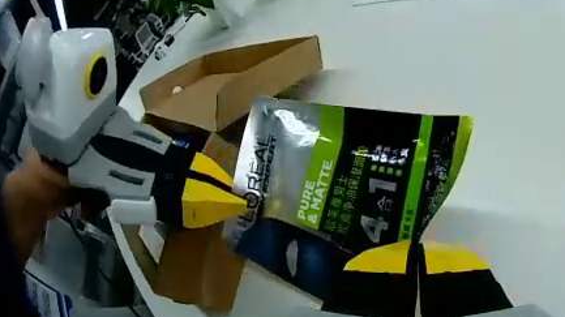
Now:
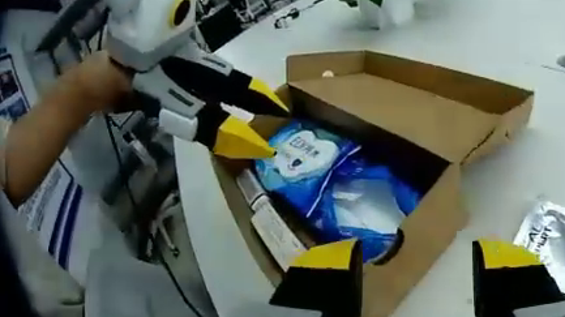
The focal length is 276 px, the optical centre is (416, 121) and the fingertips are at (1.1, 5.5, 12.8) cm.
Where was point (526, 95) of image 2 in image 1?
[298, 42]
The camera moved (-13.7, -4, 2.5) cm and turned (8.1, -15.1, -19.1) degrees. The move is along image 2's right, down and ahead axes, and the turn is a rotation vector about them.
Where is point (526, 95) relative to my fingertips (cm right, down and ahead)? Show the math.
Same point in image 1: (298, 42)
Lens distortion: too large to triangulate
Depth ≈ 29.6 cm
Right of the camera ≈ 12.5 cm
Down from the camera ≈ -2.9 cm
From the fingertips = (right, down, depth) - fingertips = (12.5, -2.9, 29.6) - (1.1, 5.5, 12.8) = (11.4, -8.4, 16.8) cm
If I closed now, would that point be between the fingertips? no
